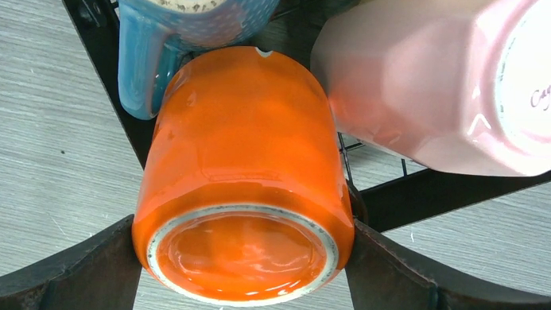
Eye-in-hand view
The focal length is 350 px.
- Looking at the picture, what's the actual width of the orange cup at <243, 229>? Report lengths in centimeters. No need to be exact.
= 7
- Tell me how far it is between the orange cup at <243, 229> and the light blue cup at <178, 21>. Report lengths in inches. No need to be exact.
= 3
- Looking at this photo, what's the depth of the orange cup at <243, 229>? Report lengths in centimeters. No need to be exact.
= 12
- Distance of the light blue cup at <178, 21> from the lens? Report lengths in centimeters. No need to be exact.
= 11
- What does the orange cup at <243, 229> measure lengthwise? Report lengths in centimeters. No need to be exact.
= 10
